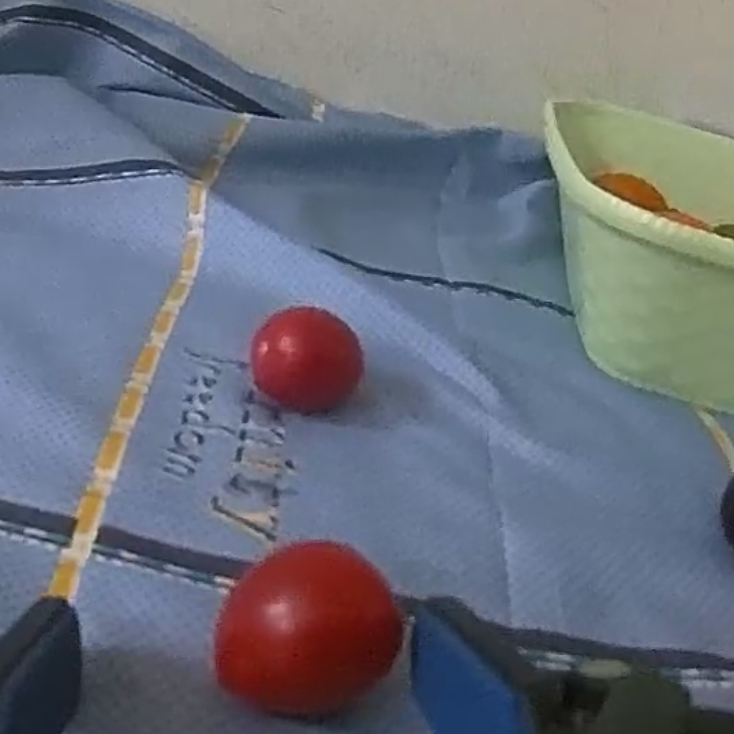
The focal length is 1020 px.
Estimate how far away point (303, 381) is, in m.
0.234
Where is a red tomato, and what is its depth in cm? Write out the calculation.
Position in the image: (307, 632)
Opposite edges: (241, 698), (373, 566)
Span in the image = sqrt((373 - 241)^2 + (698 - 566)^2) = 187 px
Actual span ≈ 2.9 cm
Distance from the camera = focal length * actual span / span in the image = 1020 * 2.9 / 187 = 15.8 cm
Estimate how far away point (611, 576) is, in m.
0.205
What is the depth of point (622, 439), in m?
0.253
